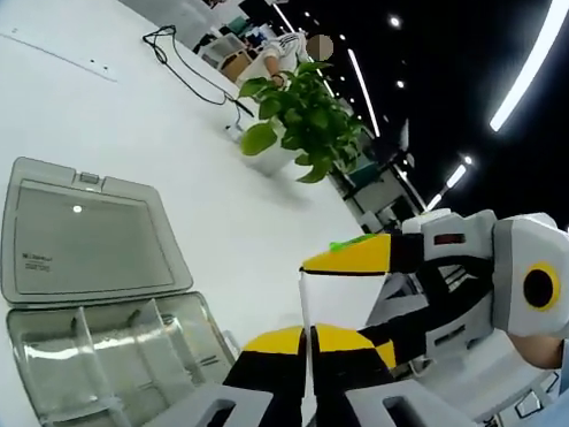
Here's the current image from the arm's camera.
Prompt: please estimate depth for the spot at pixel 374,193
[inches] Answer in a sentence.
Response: The distance between the lens and the spot at pixel 374,193 is 210.7 in.

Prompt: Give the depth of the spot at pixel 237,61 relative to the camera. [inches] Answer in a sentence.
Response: Looking through the camera, the spot at pixel 237,61 is about 147.4 in away.

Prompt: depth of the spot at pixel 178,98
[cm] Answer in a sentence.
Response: The estimated depth of the spot at pixel 178,98 from the camera is 48.2 cm.

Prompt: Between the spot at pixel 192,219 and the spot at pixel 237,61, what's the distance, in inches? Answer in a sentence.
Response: The direct distance between the spot at pixel 192,219 and the spot at pixel 237,61 works out to 176.2 in.

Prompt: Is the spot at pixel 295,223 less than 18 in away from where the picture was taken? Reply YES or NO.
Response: NO

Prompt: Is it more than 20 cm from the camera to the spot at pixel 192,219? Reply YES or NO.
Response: YES

